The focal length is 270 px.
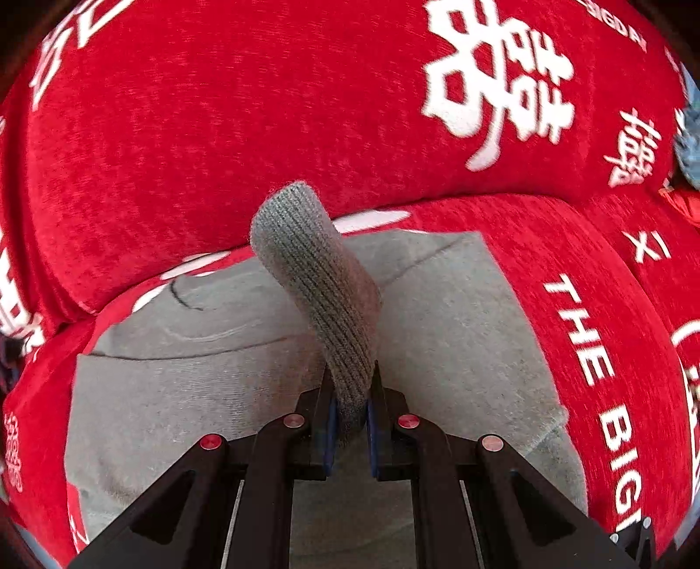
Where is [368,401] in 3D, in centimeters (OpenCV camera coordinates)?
(0.6, 3.6, 8.9)

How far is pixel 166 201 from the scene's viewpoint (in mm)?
176

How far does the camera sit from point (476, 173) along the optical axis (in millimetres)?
218

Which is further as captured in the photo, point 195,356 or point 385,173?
point 385,173

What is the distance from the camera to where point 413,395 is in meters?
0.138

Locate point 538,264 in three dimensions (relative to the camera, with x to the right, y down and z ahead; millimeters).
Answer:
(164, -30, 195)

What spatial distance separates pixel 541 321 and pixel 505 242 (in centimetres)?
8.7

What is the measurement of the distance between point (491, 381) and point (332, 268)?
11.1 cm

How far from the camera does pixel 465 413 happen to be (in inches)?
4.89

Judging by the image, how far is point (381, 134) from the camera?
6.86 inches

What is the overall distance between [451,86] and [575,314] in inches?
7.93

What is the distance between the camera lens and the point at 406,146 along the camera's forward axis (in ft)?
0.608

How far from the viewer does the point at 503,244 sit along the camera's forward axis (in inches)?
8.48

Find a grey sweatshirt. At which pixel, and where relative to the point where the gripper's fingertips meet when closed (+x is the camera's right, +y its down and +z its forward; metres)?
(451, 315), offset (0.062, -0.024, 0.031)

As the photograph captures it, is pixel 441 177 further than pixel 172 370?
Yes

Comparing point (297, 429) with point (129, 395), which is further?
point (129, 395)

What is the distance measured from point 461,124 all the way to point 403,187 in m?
0.079

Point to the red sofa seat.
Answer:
(586, 307)

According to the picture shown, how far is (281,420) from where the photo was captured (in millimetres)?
77
